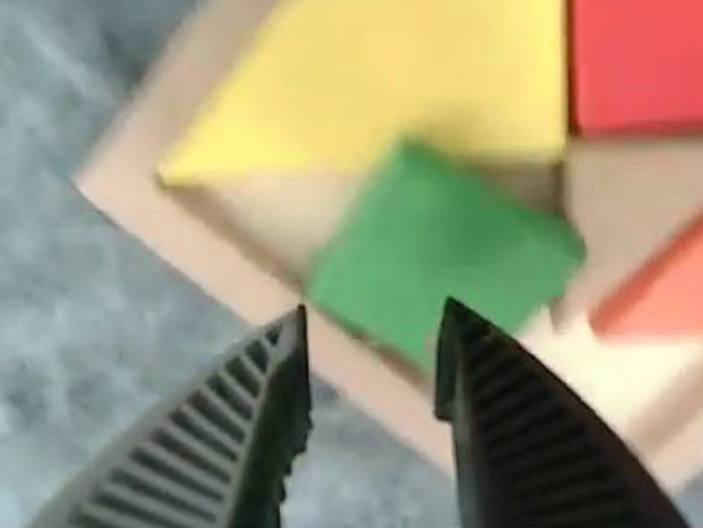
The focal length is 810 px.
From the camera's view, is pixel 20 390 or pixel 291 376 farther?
pixel 20 390

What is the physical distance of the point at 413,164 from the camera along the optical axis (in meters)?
0.123

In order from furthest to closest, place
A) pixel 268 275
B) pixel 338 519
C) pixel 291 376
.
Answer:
pixel 338 519 > pixel 268 275 > pixel 291 376

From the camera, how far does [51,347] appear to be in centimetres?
15.5

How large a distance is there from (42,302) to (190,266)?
31mm

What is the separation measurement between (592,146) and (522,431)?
5.1 cm

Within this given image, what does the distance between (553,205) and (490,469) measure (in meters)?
0.057

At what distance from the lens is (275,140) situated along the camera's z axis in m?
0.128

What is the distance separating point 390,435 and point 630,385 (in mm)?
46

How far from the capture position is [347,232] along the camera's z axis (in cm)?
13.1

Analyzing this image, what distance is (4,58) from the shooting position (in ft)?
0.432

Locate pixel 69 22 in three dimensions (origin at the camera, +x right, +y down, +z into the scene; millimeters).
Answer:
(-44, -38, 129)

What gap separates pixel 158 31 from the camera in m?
0.129

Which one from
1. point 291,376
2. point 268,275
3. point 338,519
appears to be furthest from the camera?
point 338,519

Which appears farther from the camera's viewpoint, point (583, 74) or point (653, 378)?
point (653, 378)

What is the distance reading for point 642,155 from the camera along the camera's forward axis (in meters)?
0.125

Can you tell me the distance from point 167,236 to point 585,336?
7.5 cm

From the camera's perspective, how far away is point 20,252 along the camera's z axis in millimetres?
146

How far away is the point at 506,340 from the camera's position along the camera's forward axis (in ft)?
0.370

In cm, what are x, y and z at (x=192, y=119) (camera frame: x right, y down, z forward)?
(-2.5, -2.3, 12.7)

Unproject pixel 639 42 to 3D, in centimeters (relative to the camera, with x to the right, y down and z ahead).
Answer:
(4.2, -3.3, 11.8)

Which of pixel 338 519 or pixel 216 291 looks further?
pixel 338 519
